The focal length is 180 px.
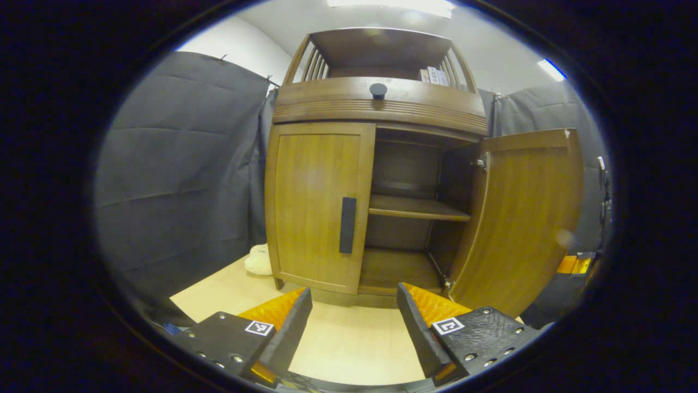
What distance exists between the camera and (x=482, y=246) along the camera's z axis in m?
0.322

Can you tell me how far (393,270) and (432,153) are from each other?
615mm

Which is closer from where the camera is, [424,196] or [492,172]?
[492,172]

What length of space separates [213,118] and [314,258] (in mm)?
1229

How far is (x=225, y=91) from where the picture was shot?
805mm

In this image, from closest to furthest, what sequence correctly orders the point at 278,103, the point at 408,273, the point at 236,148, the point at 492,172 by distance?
the point at 492,172 → the point at 278,103 → the point at 408,273 → the point at 236,148

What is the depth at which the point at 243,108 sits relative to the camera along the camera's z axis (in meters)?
1.020

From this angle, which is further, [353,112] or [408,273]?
[408,273]

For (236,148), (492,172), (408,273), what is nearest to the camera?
(492,172)

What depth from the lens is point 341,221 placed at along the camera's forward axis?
0.419 m

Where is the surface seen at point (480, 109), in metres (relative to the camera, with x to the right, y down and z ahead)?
(0.365, -0.282, 0.318)

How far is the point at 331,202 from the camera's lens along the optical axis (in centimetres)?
43.0

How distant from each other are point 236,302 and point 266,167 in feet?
1.837

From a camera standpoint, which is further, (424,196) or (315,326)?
(424,196)

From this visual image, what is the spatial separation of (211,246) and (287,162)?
3.303 feet

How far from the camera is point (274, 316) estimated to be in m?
0.089

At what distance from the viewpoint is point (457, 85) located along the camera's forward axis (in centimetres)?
42.3

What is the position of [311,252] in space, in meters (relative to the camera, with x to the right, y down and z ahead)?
(-0.108, 0.171, 0.466)

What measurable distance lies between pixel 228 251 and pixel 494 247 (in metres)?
1.435

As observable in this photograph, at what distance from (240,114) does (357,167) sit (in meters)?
1.256

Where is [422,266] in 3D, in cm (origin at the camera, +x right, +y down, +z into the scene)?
(30.1, 31.6, 62.8)

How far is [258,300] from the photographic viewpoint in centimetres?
47.5

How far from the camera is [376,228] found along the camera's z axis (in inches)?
34.32
